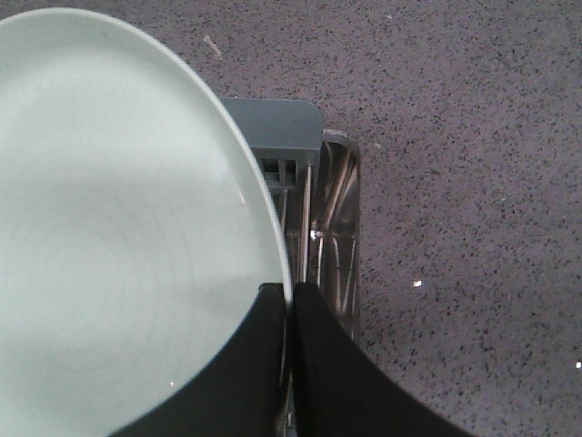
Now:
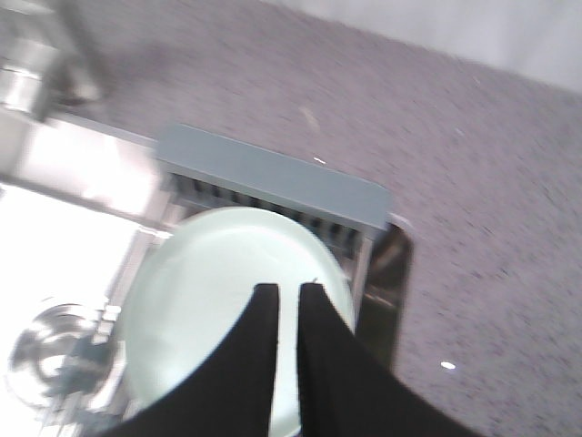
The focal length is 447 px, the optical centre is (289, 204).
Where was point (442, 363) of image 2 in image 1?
[409, 283]
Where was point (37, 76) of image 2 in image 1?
out of view
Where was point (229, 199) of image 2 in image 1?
hidden
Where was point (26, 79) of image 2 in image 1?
out of view
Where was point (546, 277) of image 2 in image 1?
[516, 153]
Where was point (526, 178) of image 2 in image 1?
[476, 48]
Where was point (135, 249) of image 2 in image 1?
hidden
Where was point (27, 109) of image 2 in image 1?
out of view
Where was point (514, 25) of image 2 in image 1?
out of view
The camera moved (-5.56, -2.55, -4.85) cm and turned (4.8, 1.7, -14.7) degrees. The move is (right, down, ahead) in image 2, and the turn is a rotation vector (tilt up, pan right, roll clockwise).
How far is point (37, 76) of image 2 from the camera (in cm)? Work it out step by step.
Match in image 1: out of view, so can't triangulate
Depth by eye ≈ 31.7 cm
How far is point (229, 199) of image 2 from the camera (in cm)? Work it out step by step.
Match in image 1: hidden, so can't triangulate
Depth by eye ≈ 36.5 cm
